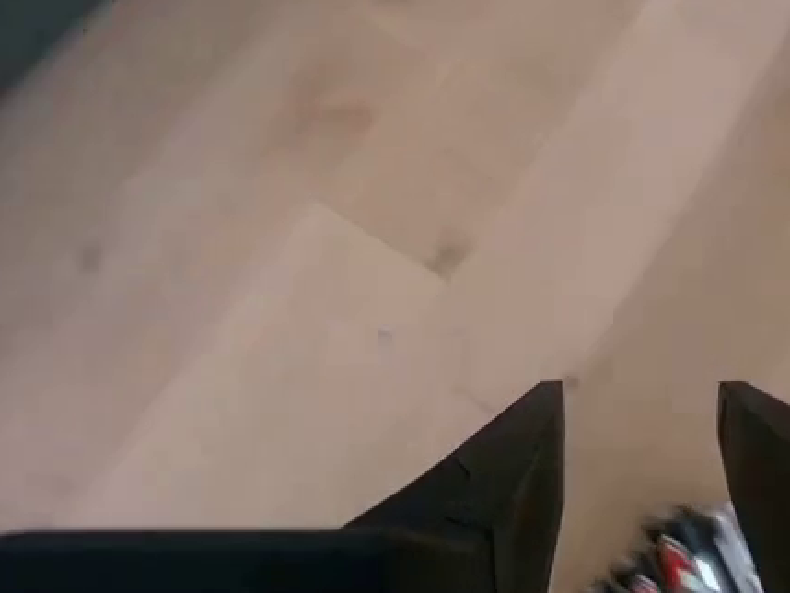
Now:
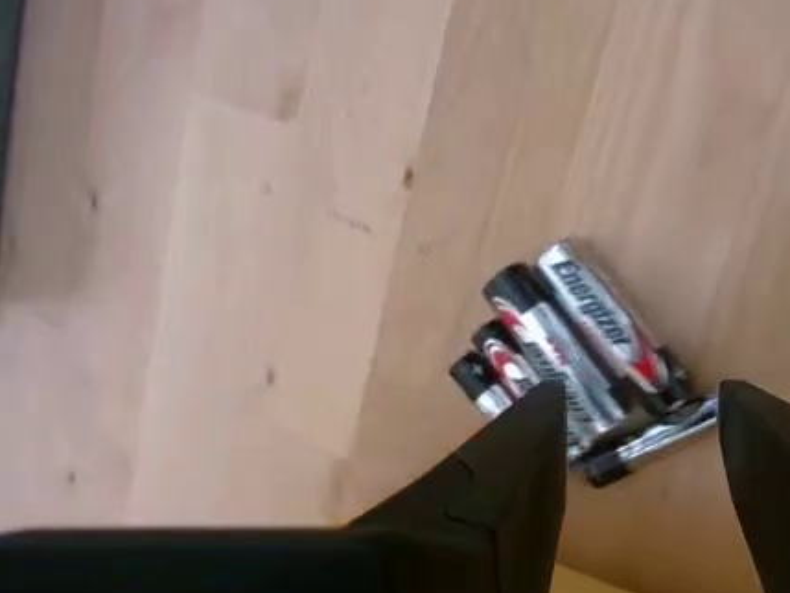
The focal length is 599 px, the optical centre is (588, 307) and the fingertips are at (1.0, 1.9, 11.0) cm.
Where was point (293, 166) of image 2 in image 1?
[431, 324]
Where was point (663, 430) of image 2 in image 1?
out of view
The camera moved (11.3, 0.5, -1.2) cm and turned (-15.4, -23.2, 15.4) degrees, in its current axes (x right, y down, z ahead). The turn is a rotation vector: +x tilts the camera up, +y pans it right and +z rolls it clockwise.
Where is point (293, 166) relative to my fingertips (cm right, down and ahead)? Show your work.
Same point in image 1: (431, 324)
Lens distortion: small
With the camera's turn undone = (431, 324) rotated by (15.4, 23.2, -15.4) degrees = (663, 170)
Disparity in x = 663 - 293 = 370 px
Pixels from centre = 663 - 588 = 75 px
Depth = (focal length * move right - pixels from centre * move ahead) / disparity = (599 * 11.3 - 75 * (-1.2)) / 370 = (6768.7 - (-90)) / 370 = 6858.7 / 370 = 18.5 cm
Right of the camera = (x - centre x) * depth / focal length = (293 - 588) * 18.5 / 599 = -9.1 cm
Down from the camera = (y - centre y) * depth / focal length = (166 - 307) * 18.5 / 599 = -4.4 cm
From the fingertips = (right, down, depth) - fingertips = (-9.1, -4.4, 18.5) - (1.0, 1.9, 11.0) = (-10.1, -6.3, 7.5) cm
Between the fingers? no
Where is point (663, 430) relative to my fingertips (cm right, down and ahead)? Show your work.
Same point in image 1: out of view, so can't triangulate
Depth by eye ≈ 14.7 cm
Right of the camera = (x - centre x) * depth / focal length = (663 - 588) * 14.7 / 599 = 1.8 cm
Down from the camera = (y - centre y) * depth / focal length = (430 - 307) * 14.7 / 599 = 3.0 cm
From the fingertips = (right, down, depth) - fingertips = (1.8, 3.0, 14.7) - (1.0, 1.9, 11.0) = (0.8, 1.1, 3.7) cm
Between the fingers? no
